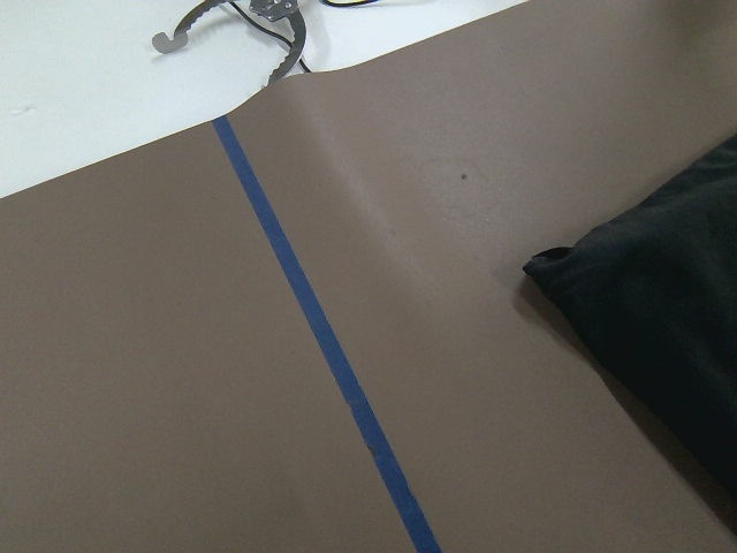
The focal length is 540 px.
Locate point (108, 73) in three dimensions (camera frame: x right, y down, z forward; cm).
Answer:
(-25.3, -20.1, 52.0)

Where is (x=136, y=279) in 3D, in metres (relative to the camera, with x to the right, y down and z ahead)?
(-0.133, 0.000, 0.307)

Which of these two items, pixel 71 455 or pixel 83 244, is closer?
pixel 71 455

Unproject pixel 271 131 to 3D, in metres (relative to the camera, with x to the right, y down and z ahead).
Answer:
(-0.064, -0.097, 0.352)

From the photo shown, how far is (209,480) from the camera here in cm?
25.9

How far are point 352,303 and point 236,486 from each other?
0.11 metres

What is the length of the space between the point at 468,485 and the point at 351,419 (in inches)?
2.52

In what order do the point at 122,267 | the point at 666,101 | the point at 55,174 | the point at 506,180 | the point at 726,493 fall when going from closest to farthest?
the point at 726,493, the point at 122,267, the point at 506,180, the point at 666,101, the point at 55,174

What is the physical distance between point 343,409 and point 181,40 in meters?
0.43

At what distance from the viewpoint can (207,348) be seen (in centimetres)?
28.8

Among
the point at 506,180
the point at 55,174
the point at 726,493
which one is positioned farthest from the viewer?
the point at 55,174

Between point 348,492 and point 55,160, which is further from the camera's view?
point 55,160

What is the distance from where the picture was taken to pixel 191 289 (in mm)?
304

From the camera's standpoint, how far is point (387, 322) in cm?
29.3

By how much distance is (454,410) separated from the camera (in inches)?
10.66

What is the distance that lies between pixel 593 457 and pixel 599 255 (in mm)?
103

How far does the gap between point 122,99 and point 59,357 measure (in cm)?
31.0

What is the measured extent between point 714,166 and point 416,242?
0.18 m

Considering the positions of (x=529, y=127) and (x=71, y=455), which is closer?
(x=71, y=455)

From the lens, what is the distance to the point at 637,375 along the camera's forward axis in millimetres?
270

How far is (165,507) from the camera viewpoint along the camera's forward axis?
0.836 feet

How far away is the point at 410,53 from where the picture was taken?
38.1 cm

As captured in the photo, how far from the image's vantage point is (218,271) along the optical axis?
12.15 inches
